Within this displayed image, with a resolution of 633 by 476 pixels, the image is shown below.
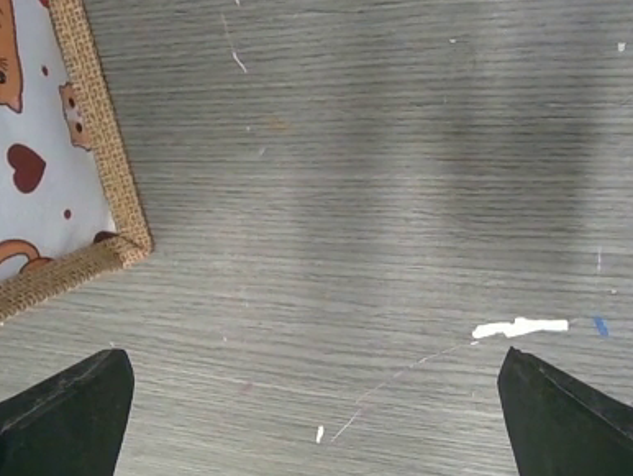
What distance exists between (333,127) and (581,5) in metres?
0.082

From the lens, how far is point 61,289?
8.71 inches

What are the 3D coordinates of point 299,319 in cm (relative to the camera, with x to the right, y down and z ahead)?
(-0.7, 3.1, 24.4)

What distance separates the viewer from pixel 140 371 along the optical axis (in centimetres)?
27.8

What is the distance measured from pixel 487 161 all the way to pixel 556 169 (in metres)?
0.021

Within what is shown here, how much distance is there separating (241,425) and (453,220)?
12.6cm

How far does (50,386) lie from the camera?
11.5 cm

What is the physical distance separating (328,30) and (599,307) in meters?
0.125

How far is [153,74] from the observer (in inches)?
9.31

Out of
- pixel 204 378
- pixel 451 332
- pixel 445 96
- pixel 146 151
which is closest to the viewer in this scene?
pixel 445 96

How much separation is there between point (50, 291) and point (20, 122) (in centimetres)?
5.6

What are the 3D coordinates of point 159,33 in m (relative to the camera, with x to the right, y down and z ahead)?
(-0.055, -0.071, 0.231)

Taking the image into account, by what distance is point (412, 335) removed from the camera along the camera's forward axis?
9.07 inches

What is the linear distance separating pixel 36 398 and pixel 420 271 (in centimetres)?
14.3

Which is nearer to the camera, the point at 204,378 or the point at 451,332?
the point at 451,332

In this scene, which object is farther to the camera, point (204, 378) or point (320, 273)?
point (204, 378)

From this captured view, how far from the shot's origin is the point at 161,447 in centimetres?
28.6

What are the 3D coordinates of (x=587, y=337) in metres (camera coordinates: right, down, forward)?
(0.090, 0.033, 0.209)

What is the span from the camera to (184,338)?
265 mm

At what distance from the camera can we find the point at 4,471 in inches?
3.51

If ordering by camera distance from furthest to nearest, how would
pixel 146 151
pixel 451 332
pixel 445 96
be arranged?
pixel 146 151 → pixel 451 332 → pixel 445 96

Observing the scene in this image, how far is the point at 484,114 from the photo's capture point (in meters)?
0.202
